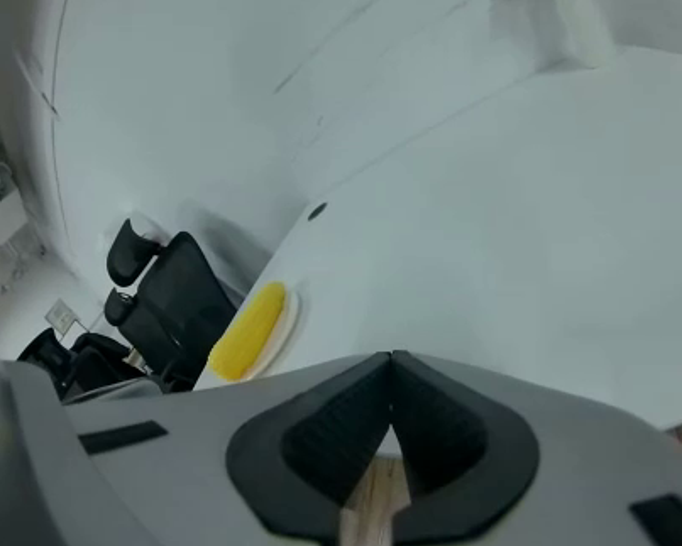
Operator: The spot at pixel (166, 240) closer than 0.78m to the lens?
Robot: nope
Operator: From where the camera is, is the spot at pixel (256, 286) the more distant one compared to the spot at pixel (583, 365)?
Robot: yep
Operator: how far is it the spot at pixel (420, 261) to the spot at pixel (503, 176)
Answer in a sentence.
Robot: In the real scene, the spot at pixel (420, 261) and the spot at pixel (503, 176) are separated by 0.148m, point to point.
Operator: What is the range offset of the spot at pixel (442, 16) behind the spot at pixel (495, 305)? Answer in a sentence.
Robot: Relative to the camera, the spot at pixel (442, 16) is deeper than the spot at pixel (495, 305) by 0.170m.
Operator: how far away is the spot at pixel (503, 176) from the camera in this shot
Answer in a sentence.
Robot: From the viewpoint of this photo, the spot at pixel (503, 176) is 0.251m away.
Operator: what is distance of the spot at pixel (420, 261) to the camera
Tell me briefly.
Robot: The spot at pixel (420, 261) sits 0.271m from the camera.
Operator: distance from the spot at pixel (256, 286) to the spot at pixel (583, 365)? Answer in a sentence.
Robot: In the real scene, the spot at pixel (256, 286) and the spot at pixel (583, 365) are separated by 0.646m, point to point.
